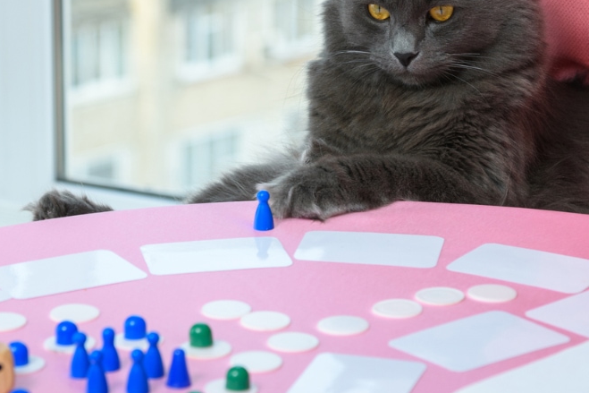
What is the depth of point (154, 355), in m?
0.90
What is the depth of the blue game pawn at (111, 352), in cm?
90.6
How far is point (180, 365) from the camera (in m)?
0.89
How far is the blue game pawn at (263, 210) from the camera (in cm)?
110.3
